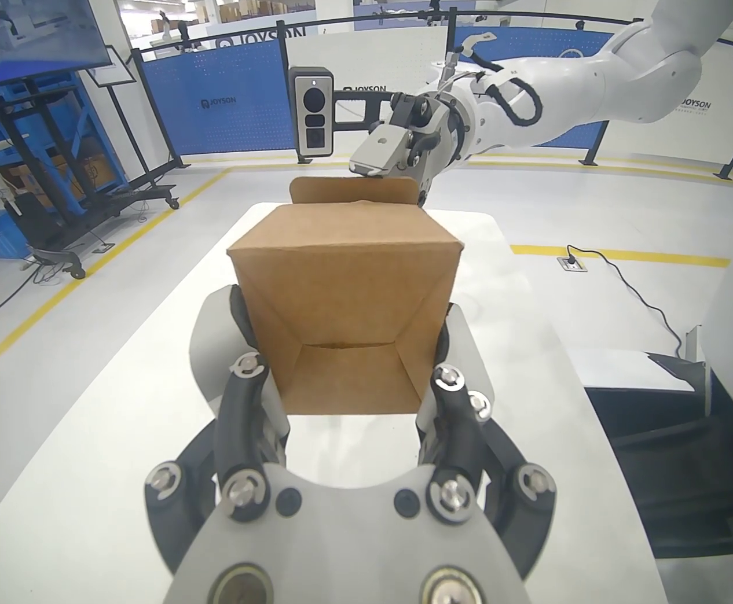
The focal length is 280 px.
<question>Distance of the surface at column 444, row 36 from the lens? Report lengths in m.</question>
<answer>2.21 m</answer>
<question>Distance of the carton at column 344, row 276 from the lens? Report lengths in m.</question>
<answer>0.10 m</answer>
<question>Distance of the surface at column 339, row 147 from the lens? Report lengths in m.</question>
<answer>2.93 m</answer>
